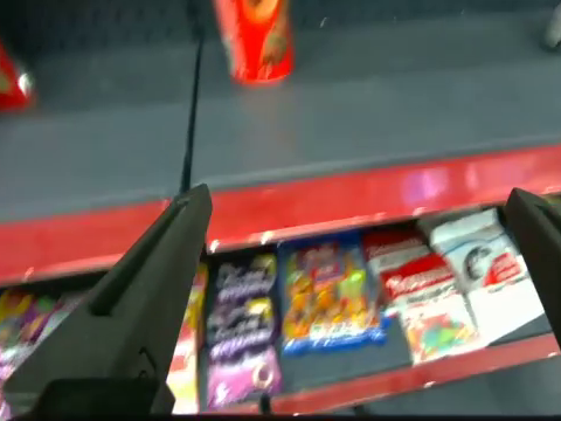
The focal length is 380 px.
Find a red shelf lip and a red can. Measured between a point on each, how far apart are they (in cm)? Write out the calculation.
Red shelf lip: at (277, 211), depth ≈ 27.7 cm
Red can: at (254, 19), depth ≈ 34.5 cm
Offset across the image ≈ 17.7 cm
Depth offset = 34.5 - 27.7 = 6.8 cm
Distance = sqrt(offset across the image^2 + depth offset^2) = sqrt(17.7^2 + 6.8^2) = 19.0 cm
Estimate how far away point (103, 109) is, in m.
0.36
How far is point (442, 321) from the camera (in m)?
0.63
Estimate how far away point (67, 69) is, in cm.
43.1
